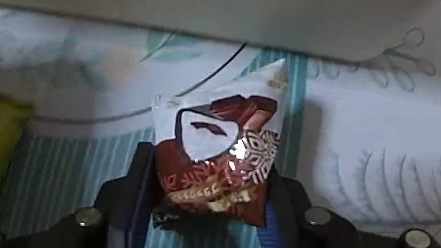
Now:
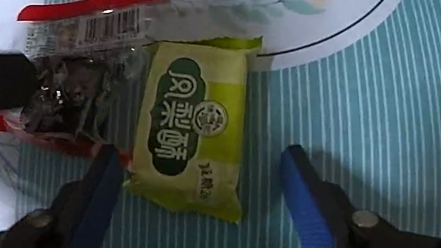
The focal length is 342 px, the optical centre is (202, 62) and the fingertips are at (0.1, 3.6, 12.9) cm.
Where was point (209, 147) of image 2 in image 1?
out of view
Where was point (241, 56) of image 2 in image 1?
[11, 116]
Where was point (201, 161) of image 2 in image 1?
out of view
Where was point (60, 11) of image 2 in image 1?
out of view
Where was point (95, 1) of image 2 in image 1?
out of view
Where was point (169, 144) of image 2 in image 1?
out of view
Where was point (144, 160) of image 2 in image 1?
out of view
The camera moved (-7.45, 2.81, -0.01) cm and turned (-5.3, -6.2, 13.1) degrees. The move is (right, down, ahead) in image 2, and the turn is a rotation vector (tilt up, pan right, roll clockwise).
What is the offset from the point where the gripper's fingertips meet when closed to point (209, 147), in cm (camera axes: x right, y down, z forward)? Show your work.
Same point in image 1: out of view, so can't triangulate
Depth ≈ 12.0 cm
Right of the camera = (x − centre x) × depth / focal length = (209 − 202) × 12.0 / 342 = 0.2 cm
Down from the camera = (y − centre y) × depth / focal length = (147 − 62) × 12.0 / 342 = 3.0 cm
Offset = (right, down, depth) − fingertips = (0.2, 3.0, 12.0) − (0.1, 3.6, 12.9) = (0.1, -0.6, -0.9) cm
Would closing now pinch that exact spot? yes
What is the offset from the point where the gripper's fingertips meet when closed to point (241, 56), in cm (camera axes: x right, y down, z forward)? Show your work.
Same point in image 1: (11, 116)
Lens distortion: too large to triangulate
Depth ≈ 13.0 cm
Right of the camera = (x − centre x) × depth / focal length = (241 − 202) × 13.0 / 342 = 1.5 cm
Down from the camera = (y − centre y) × depth / focal length = (56 − 62) × 13.0 / 342 = -0.2 cm
Offset = (right, down, depth) − fingertips = (1.5, -0.2, 13.0) − (0.1, 3.6, 12.9) = (1.4, -3.8, 0.1) cm
Would closing now pinch that exact spot? no
